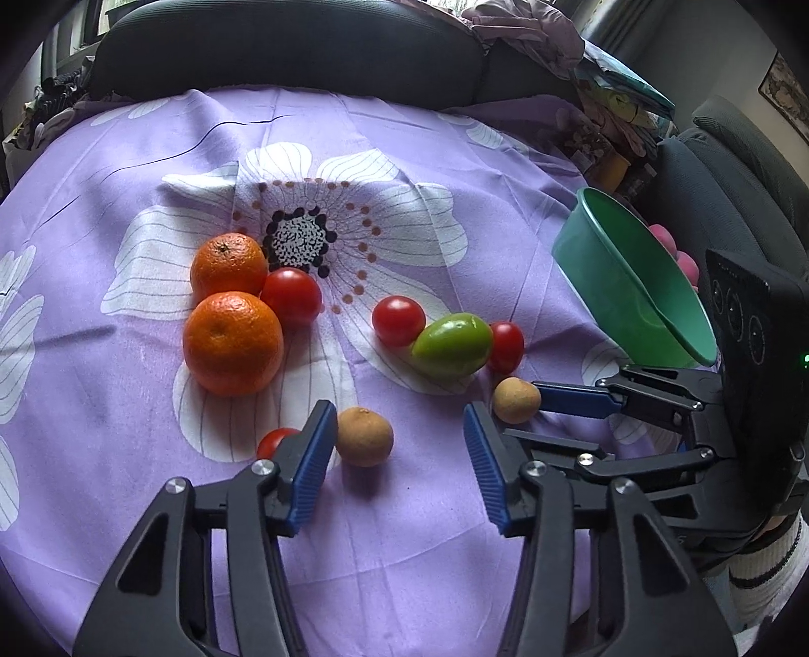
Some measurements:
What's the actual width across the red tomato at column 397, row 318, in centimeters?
approx. 2.7 centimetres
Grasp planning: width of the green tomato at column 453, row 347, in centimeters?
approx. 4.2 centimetres
